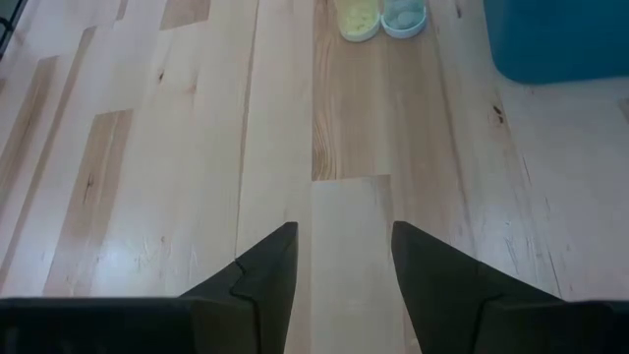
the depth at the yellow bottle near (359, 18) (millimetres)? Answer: Roughly 215 mm from the viewpoint.
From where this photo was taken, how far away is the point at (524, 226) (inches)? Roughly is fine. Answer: 6 in from the camera.
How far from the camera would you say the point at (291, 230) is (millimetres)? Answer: Maybe 98 mm.
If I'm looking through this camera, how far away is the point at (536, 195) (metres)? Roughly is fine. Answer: 0.15 m or so.
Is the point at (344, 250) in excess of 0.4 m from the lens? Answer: no
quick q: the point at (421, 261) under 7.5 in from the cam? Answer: yes
